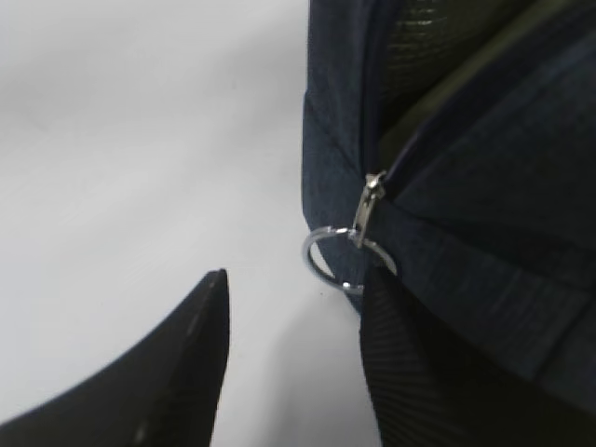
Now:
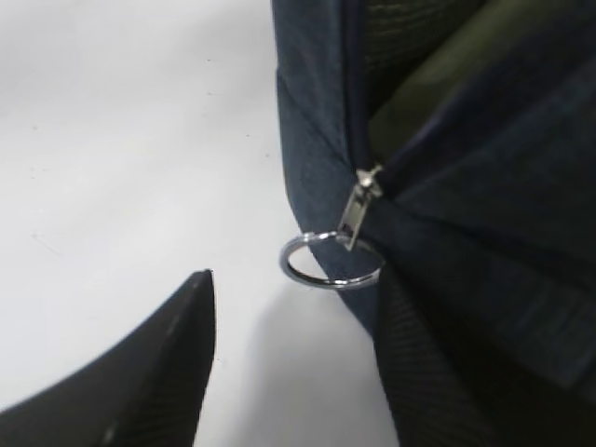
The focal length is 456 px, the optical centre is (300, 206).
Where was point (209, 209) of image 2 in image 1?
[225, 221]
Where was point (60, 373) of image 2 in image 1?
[88, 367]
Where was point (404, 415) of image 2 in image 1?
on the gripper
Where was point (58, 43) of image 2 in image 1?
[84, 69]
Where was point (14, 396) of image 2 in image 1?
[44, 387]
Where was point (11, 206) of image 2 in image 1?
[41, 216]
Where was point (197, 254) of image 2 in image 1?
[214, 261]
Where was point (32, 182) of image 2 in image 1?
[61, 195]
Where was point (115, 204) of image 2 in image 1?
[139, 215]
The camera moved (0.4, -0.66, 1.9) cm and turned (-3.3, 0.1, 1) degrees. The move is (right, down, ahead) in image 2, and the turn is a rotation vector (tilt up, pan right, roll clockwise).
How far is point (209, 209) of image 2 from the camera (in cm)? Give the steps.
In image 1: (225, 221)
Lens distortion: small
Corrected for the turn = (225, 221) rotated by (3.3, -0.1, -1) degrees = (224, 196)
Shift in x = 224 - 209 = 15 px
Pixels from centre = 224 - 300 = -76 px
Depth = (focal length * move right - pixels from centre * move ahead) / shift = (456 * 0.4 - (-76) * 1.9) / 15 = (182.4 - (-144.4)) / 15 = 326.8 / 15 = 21.8 cm
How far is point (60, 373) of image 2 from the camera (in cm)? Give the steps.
In image 1: (88, 367)
Lens distortion: small
Corrected for the turn = (88, 367) rotated by (3.3, -0.1, -1) degrees = (94, 342)
Shift in x = 94 - 60 = 34 px
Pixels from centre = 94 - 300 = -206 px
Depth = (focal length * move right - pixels from centre * move ahead) / shift = (456 * 0.4 - (-206) * 1.9) / 34 = (182.4 - (-391.4)) / 34 = 573.8 / 34 = 16.9 cm
